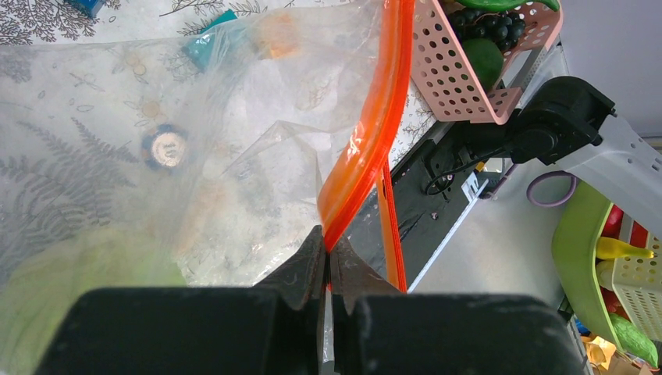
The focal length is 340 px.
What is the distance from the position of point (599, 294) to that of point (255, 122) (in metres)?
0.653

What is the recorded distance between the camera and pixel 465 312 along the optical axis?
0.107ft

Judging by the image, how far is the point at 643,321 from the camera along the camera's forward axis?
0.625 metres

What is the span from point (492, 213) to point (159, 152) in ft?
1.544

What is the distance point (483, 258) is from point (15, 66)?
1.846ft

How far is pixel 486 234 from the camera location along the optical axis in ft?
1.698

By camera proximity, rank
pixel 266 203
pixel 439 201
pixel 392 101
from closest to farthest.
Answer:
pixel 392 101
pixel 266 203
pixel 439 201

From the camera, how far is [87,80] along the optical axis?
23.2 cm

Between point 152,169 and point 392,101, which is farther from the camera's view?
point 152,169

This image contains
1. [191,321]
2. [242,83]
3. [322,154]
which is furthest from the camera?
[322,154]

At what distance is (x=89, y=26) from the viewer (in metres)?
0.230

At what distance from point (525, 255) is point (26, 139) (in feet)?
2.211

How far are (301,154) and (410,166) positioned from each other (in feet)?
0.489

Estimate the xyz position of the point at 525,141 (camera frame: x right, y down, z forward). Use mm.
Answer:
(212, -55, 366)

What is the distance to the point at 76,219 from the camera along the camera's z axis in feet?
0.768

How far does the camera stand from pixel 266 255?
0.317 meters

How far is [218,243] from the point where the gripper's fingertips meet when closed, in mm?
174

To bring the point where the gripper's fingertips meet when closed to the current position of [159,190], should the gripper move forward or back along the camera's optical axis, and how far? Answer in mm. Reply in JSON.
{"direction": "forward", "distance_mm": 113}

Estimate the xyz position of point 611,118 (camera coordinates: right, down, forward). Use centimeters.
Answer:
(29.3, -7.6, 34.8)

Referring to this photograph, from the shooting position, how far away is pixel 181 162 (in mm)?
270

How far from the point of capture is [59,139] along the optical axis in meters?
0.226

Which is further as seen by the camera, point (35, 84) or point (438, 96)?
point (438, 96)

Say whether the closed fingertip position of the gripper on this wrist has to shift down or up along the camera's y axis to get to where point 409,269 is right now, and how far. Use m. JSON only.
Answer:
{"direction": "down", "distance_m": 0.079}

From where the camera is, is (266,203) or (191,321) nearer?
(191,321)

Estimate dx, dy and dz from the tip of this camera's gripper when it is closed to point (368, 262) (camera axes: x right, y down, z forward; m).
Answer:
(0.044, 0.064, 0.236)

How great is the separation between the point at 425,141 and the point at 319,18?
199 mm

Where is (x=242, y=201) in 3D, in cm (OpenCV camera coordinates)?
(-8.1, 1.0, 30.0)
